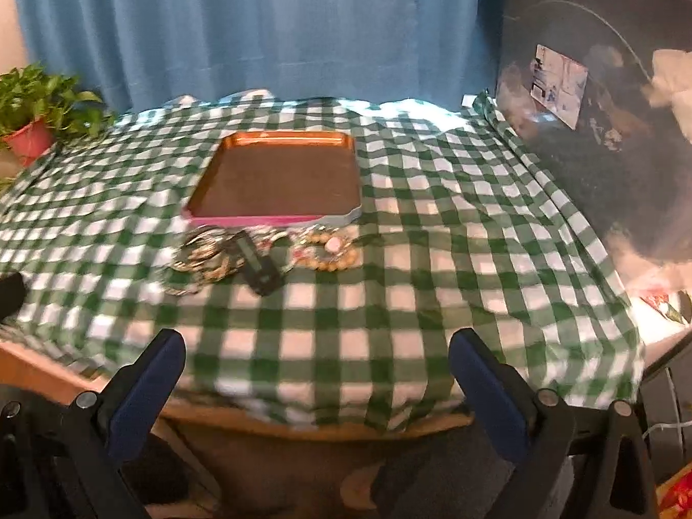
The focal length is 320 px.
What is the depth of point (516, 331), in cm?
28.2
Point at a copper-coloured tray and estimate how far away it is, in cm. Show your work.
Pixel: (272, 177)
Opposite edges: (200, 179), (359, 178)
Apparent size = √((359 − 200)² + (179 − 178)²) = 159 px
Real size ≈ 25.9 cm
Distance = focal length × real size ÷ apparent size = 320 × 25.9 ÷ 159 = 52.1 cm
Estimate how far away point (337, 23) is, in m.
0.550
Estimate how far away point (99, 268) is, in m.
0.367
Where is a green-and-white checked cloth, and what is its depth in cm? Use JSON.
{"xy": [474, 237], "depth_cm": 38.9}
